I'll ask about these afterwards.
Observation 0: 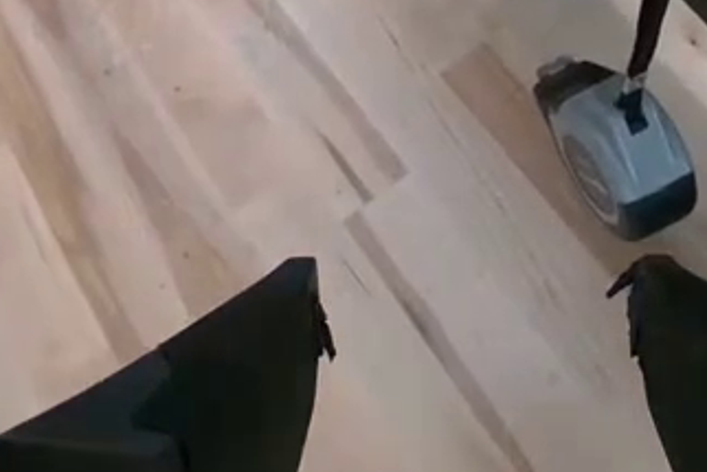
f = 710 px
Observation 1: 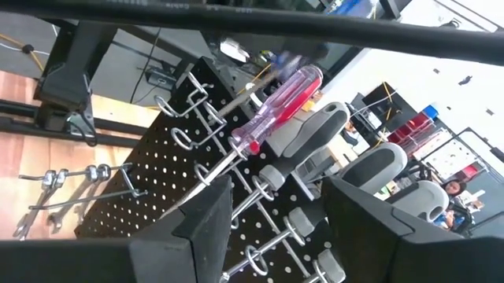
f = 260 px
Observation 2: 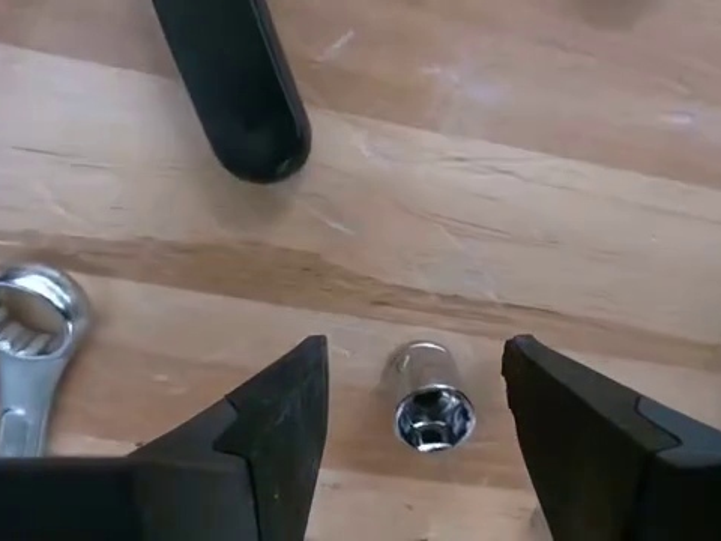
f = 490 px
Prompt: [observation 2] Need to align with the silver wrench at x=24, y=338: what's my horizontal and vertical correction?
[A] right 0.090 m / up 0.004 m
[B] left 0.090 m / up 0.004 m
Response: B

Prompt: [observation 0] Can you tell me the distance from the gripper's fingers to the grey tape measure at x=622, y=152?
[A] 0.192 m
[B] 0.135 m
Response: B

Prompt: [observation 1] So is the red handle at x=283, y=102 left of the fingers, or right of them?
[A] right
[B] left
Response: A

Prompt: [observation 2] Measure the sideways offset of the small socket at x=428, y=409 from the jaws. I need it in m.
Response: Right 0.001 m

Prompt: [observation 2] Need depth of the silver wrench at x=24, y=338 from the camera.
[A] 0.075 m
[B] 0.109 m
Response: B

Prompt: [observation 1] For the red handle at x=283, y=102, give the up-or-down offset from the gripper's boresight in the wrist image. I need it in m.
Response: Up 0.006 m

